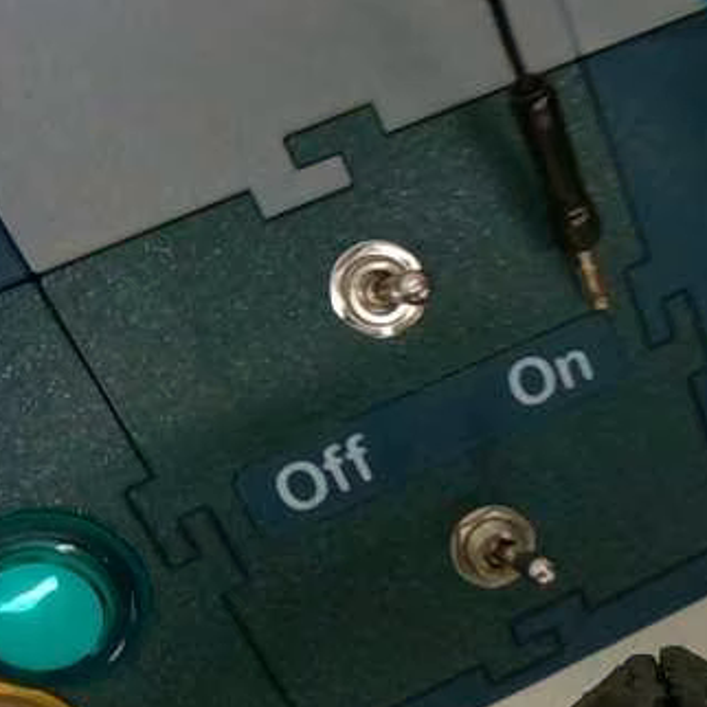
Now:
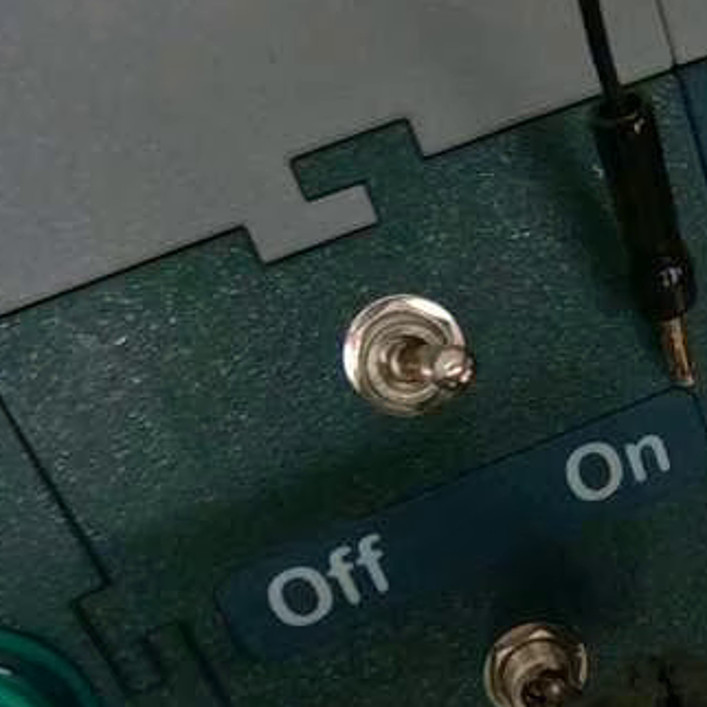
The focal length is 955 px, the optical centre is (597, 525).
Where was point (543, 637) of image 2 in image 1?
[496, 517]
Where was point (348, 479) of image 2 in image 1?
[336, 389]
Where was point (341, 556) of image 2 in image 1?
[333, 452]
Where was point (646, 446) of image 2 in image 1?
[573, 360]
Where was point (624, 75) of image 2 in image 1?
[534, 65]
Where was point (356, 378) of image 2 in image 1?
[340, 308]
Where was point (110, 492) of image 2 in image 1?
[151, 402]
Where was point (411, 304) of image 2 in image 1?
[380, 248]
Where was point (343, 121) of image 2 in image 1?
[323, 107]
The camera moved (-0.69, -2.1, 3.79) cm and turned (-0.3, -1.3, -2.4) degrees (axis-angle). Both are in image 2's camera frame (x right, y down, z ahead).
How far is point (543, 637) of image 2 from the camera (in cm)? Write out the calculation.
In image 1: (496, 517)
Lens distortion: small
With the camera's turn undone = (496, 517) rotated by (0.3, 1.3, 2.4) degrees = (518, 508)
Parallax in y = 508 - 637 = -129 px
Pixels from centre = 508 - 525 = -17 px
Depth = (focal length × move down - pixels from centre × move ahead) / parallax = (955 × (-2.1) - (-17) × 3.79) / (-129) = (-2005.5 - (-64.43)) / (-129) = -1941.07 / (-129) = 15.0 cm
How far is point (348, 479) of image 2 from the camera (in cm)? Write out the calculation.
In image 1: (336, 389)
Lens distortion: small
With the camera's turn undone = (336, 389) rotated by (0.3, 1.3, 2.4) degrees = (365, 374)
Parallax in y = 374 - 479 = -105 px
Pixels from centre = 374 - 525 = -151 px
Depth = (focal length × move down - pixels from centre × move ahead) / parallax = (955 × (-2.1) - (-151) × 3.79) / (-105) = (-2005.5 - (-572.29)) / (-105) = -1433.21 / (-105) = 13.6 cm
